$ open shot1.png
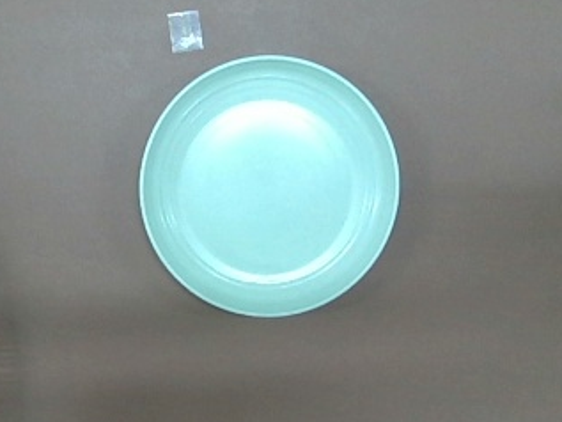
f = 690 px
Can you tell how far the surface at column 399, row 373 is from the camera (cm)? 57.4 cm
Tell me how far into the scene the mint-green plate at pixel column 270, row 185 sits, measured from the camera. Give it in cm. 54.5 cm
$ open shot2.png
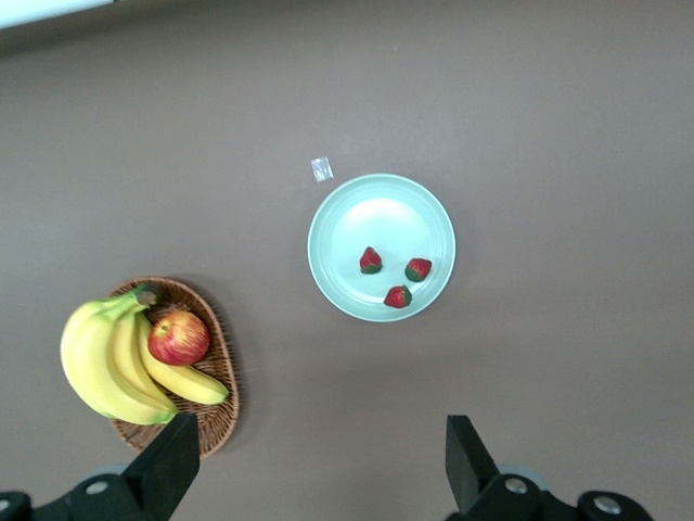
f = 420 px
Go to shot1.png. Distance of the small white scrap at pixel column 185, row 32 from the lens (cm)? 53.3 cm
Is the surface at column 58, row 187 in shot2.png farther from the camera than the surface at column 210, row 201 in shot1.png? yes
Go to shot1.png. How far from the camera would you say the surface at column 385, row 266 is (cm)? 56.6 cm
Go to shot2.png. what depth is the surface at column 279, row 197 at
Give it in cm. 59.3 cm
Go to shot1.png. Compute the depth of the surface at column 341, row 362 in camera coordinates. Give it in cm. 56.7 cm
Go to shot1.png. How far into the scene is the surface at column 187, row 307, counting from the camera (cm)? 54.9 cm
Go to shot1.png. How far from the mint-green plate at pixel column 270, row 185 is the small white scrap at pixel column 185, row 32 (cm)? 13.5 cm
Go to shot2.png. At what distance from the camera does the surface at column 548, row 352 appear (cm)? 57.8 cm
